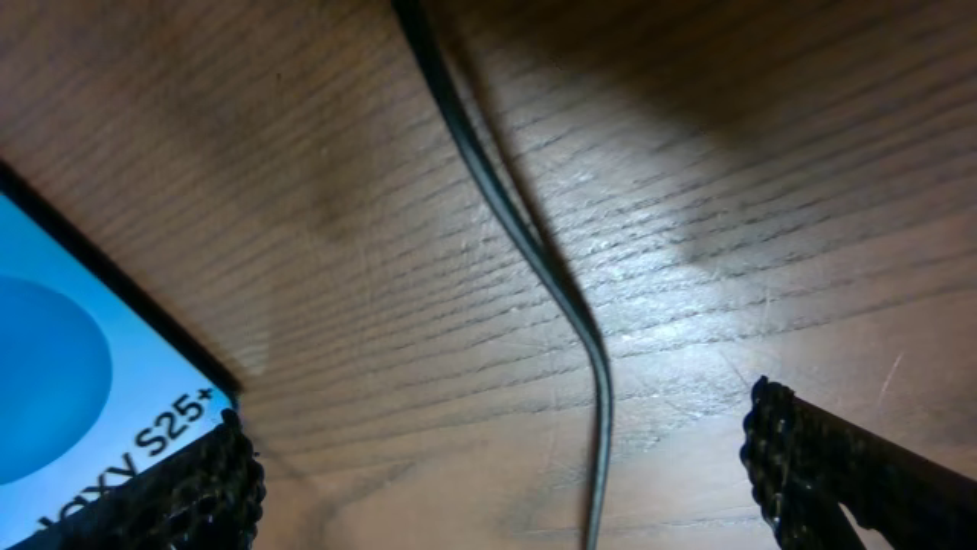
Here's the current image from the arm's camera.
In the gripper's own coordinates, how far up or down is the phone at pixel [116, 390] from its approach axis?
24 mm down.
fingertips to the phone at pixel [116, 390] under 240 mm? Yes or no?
Yes.
